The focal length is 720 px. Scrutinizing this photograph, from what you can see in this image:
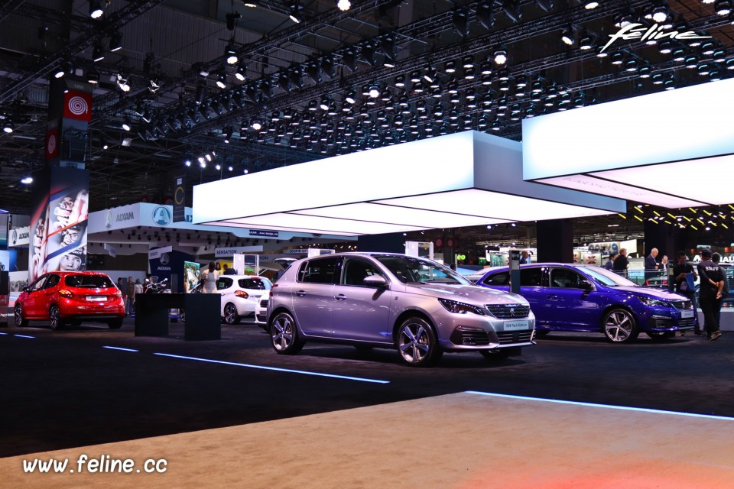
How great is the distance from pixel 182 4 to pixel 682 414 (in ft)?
74.4

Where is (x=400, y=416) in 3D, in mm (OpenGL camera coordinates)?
(255, -1319, -5500)

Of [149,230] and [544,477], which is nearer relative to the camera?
[544,477]

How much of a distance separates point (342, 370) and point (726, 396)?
4315 millimetres

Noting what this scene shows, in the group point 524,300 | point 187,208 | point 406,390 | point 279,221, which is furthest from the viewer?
point 187,208

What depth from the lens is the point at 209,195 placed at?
20.2m

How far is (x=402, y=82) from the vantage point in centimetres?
2242

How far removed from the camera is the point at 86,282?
1775 cm

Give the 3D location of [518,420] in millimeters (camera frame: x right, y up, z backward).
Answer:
(1124, -1312, -5352)

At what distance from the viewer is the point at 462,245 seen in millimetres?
59094

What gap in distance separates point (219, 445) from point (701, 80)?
23.7 meters

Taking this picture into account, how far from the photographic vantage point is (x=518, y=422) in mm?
5289

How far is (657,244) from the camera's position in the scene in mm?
41312

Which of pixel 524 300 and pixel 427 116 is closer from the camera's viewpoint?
pixel 524 300

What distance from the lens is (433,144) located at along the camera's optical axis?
47.0 ft

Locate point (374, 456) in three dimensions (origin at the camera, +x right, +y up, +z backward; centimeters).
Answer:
(4, -123, -418)

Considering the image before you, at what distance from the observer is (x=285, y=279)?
11.4 m

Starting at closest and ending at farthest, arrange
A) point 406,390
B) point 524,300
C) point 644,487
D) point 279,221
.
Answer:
point 644,487
point 406,390
point 524,300
point 279,221

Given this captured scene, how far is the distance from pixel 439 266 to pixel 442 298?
1.39 meters

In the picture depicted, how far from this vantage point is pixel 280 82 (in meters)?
22.3

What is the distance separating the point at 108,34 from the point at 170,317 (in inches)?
349

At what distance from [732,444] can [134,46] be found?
23110 millimetres

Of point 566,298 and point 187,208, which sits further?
point 187,208
